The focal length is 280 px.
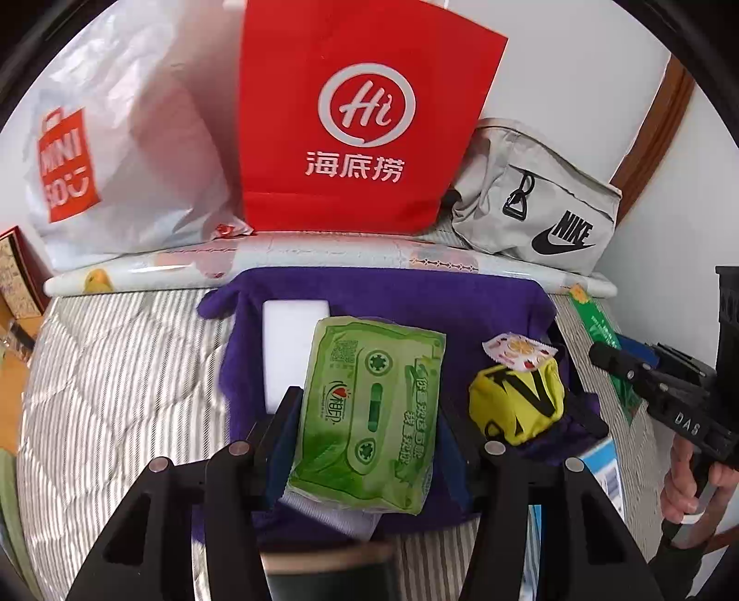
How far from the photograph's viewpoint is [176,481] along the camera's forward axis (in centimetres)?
6.2

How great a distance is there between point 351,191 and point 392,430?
251 mm

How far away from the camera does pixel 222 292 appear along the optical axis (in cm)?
20.6

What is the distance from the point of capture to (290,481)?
9.3 centimetres

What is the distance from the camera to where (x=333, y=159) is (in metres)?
0.238

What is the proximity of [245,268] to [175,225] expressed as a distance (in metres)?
0.086

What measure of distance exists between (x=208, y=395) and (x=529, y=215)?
39.6cm

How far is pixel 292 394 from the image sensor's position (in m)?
0.105

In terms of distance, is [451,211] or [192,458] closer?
[192,458]

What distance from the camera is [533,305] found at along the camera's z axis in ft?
0.972

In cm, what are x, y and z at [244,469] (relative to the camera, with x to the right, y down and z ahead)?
(-3.5, 4.3, 6.9)

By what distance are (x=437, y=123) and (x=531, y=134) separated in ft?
0.460

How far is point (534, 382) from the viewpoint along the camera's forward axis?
8.94 inches

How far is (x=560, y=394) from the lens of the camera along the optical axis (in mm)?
218

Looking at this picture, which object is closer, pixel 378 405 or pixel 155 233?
pixel 378 405

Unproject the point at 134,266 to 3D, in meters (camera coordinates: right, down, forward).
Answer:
(-0.220, -0.052, 0.201)

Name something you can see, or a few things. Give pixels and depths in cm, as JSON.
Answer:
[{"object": "small sweet wrapper", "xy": [517, 351], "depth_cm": 24.8}, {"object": "grey waist bag", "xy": [536, 203], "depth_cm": 28.8}, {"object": "purple cloth", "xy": [393, 296], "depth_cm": 26.0}, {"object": "white block", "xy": [287, 342], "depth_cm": 19.3}, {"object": "red paper bag", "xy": [360, 120], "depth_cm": 20.6}, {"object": "printed roll", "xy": [324, 254], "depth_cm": 24.8}]

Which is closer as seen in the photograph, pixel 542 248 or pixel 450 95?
pixel 450 95
